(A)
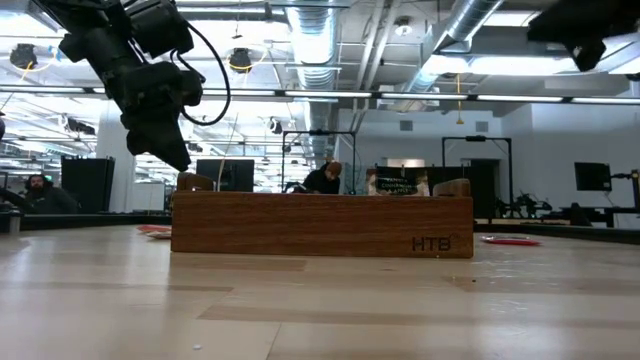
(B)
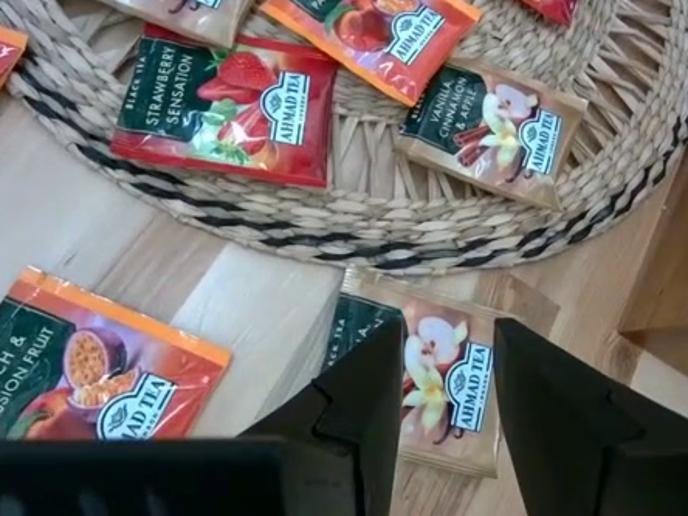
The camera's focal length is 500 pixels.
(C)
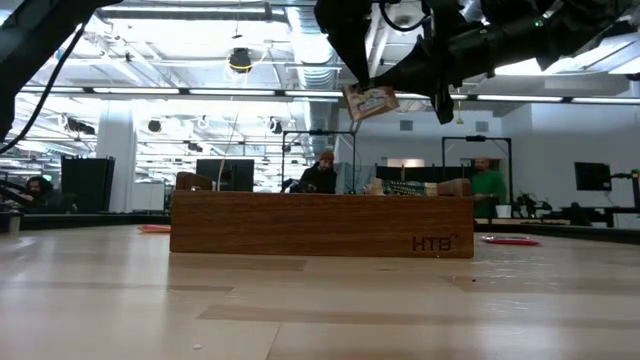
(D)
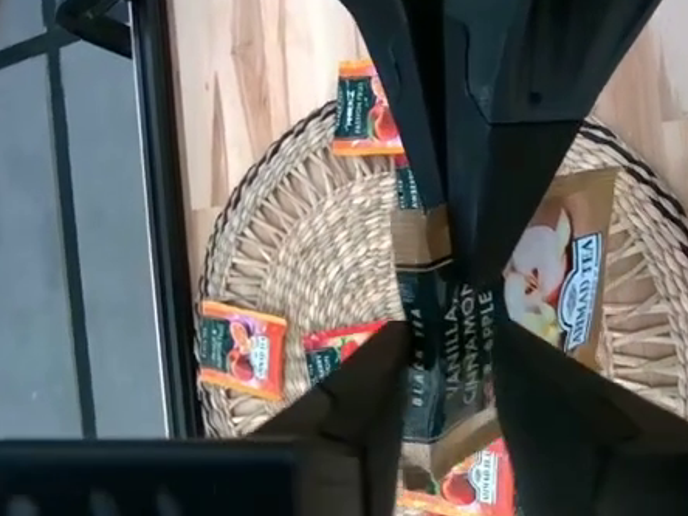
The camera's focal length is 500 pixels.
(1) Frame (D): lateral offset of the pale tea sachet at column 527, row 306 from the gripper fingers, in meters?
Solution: 0.019 m right
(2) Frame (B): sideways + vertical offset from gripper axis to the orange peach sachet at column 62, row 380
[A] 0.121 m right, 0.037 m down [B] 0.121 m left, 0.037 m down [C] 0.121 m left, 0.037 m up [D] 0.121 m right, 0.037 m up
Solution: [B]
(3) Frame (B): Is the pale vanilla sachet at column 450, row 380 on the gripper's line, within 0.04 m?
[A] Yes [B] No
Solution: [B]
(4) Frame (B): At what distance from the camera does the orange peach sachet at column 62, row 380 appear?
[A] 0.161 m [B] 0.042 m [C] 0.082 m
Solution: [A]
